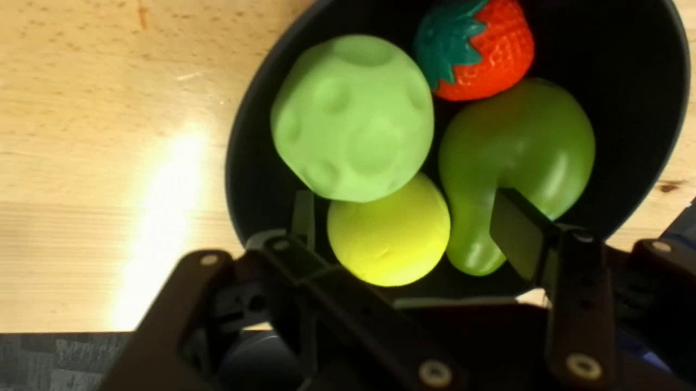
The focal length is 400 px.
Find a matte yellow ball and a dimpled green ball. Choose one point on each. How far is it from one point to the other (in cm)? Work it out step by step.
Matte yellow ball: at (389, 236), depth ≈ 16.5 cm
Dimpled green ball: at (353, 116), depth ≈ 13.0 cm
Offset across the image ≈ 4.5 cm
Depth offset = 16.5 − 13.0 = 3.5 cm
Total distance = √(offset across the image² + depth offset²) = √(4.5² + 3.5²) = 5.7 cm
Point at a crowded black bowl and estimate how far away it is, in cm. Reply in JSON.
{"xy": [625, 65], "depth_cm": 15.8}
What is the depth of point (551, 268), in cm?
12.9
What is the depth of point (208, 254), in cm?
11.0
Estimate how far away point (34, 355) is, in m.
1.719
